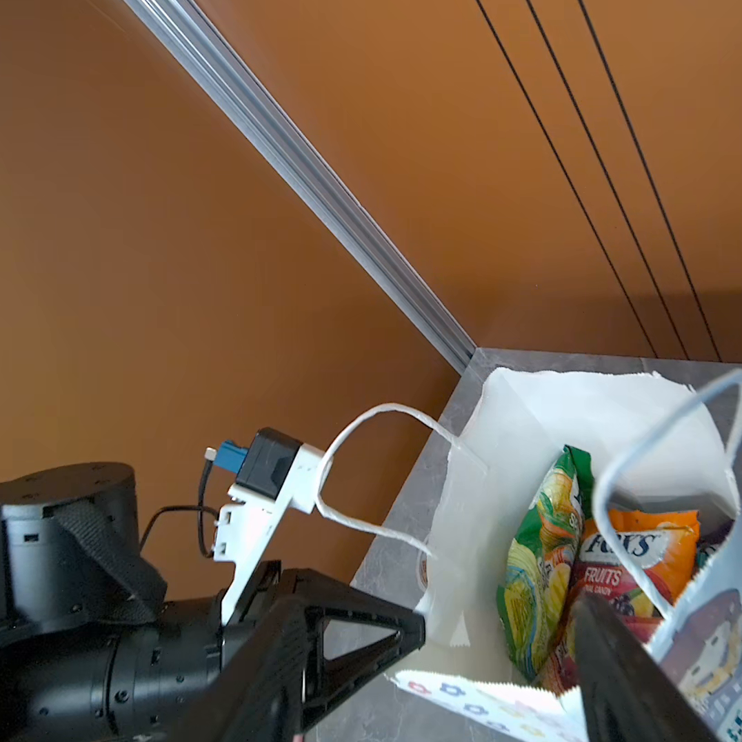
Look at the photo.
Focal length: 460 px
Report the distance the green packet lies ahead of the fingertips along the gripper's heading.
199mm

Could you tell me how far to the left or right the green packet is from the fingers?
86mm right

